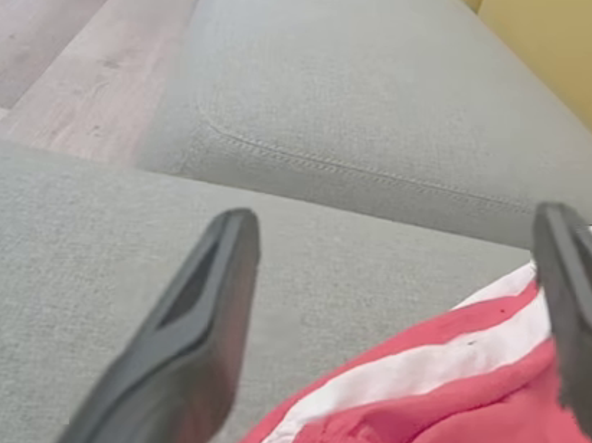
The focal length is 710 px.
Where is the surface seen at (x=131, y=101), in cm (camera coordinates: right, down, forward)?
(-32.1, -24.0, 143.3)

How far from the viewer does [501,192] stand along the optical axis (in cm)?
67.3

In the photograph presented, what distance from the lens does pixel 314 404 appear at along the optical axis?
0.25 m

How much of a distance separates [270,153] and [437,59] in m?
0.39

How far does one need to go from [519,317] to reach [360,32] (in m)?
0.64

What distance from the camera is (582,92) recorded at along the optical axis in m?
1.06

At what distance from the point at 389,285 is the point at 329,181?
0.25m

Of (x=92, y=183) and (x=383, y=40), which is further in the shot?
(x=383, y=40)

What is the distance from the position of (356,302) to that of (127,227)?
0.13 metres

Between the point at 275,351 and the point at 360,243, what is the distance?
0.14m

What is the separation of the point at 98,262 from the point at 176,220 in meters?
0.07

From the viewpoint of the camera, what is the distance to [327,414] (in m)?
0.24

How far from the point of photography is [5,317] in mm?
316

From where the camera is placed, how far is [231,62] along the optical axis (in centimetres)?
74.9

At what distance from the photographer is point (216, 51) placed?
31.05 inches

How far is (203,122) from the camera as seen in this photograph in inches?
25.68

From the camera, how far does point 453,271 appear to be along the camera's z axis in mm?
443

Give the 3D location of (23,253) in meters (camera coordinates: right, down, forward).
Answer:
(-0.128, 0.015, 0.356)

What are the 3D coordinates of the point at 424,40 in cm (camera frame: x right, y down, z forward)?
(18.3, -26.0, 98.4)
